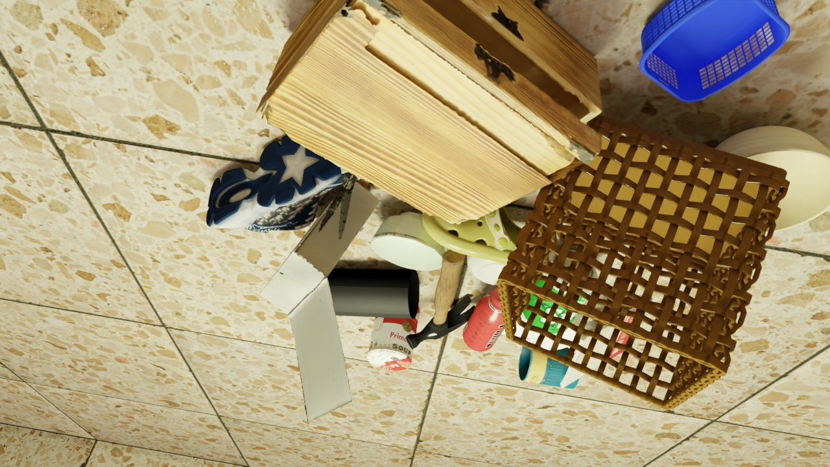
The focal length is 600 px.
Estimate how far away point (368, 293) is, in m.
1.028
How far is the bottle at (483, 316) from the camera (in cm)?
102.3
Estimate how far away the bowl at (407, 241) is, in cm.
92.0
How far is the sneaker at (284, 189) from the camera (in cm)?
88.0
